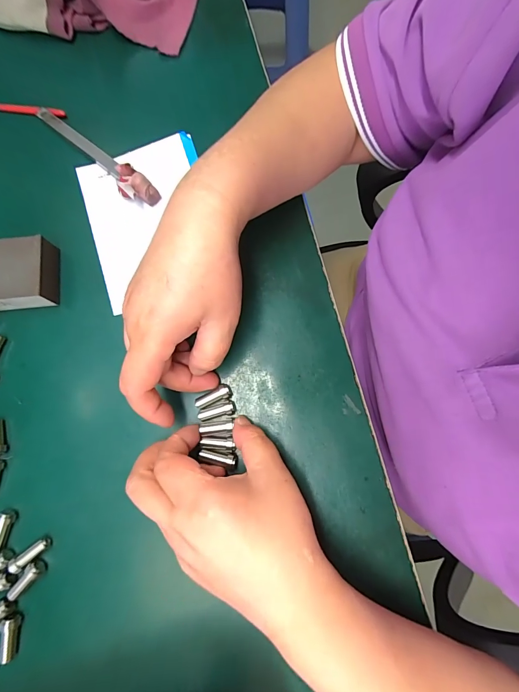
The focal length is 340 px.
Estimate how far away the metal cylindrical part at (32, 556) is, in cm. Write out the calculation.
Endpoints: (8, 572), (49, 538)
Actual size ≈ 3.7 cm
Size in pixels = sqrt((49 - 8)^2 + (572 - 538)^2) = 53 px
Distance = focal length * actual size / size in pixels = 340 * 3.7 / 53 = 23.7 cm
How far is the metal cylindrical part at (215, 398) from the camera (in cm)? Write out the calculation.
Endpoints: (194, 403), (231, 389)
Actual size ≈ 3.0 cm
Size in pixels = sqrt((231 - 194)^2 + (403 - 389)^2) = 40 px
Distance = focal length * actual size / size in pixels = 340 * 3.0 / 40 = 25.5 cm
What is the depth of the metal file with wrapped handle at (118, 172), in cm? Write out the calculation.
Endpoints: (45, 108), (154, 205)
Actual size ≈ 12.6 cm
Size in pixels = sqrt((154 - 45)^2 + (205 - 108)^2) = 146 px
Distance = focal length * actual size / size in pixels = 340 * 12.6 / 146 = 29.3 cm
